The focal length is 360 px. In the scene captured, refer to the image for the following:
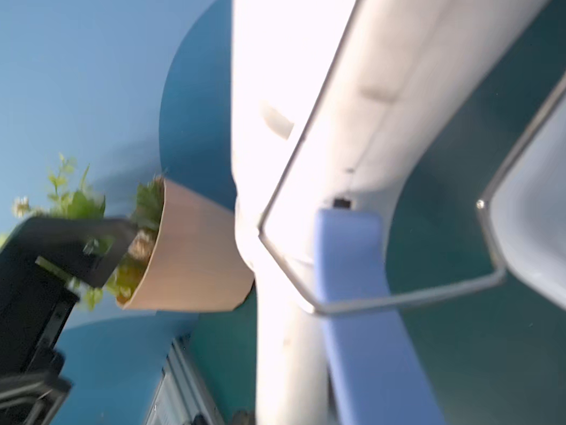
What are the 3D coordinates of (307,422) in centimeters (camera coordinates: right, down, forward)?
(0.5, 3.9, 6.9)

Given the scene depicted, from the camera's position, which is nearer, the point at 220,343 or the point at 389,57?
the point at 389,57

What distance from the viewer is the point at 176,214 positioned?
1.733 ft

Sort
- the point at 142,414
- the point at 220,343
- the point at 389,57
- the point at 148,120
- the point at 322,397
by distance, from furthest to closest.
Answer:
1. the point at 142,414
2. the point at 148,120
3. the point at 220,343
4. the point at 322,397
5. the point at 389,57

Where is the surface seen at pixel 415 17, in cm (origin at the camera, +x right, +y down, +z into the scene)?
(1.7, -2.2, 4.6)

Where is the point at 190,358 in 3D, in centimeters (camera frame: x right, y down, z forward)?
(-18.6, 27.8, 72.5)

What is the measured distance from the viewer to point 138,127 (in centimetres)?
70.4

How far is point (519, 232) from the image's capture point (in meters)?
0.186

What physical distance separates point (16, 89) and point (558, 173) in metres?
0.730

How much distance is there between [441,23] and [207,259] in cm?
53.3

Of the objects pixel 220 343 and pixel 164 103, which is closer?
pixel 220 343

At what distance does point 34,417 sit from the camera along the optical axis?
18.0cm

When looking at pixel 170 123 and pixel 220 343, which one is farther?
pixel 170 123

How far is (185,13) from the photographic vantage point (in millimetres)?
688

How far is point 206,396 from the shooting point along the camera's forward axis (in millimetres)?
627

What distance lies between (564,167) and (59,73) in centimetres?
70.8

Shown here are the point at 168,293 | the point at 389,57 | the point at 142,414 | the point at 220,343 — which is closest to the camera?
the point at 389,57

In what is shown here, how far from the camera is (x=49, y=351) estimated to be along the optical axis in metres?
0.227

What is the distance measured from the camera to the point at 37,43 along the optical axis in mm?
606

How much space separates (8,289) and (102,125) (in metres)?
0.518

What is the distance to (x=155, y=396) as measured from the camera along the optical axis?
2.597 feet

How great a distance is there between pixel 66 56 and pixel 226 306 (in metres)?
0.468

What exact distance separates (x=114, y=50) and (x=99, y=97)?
0.080 meters
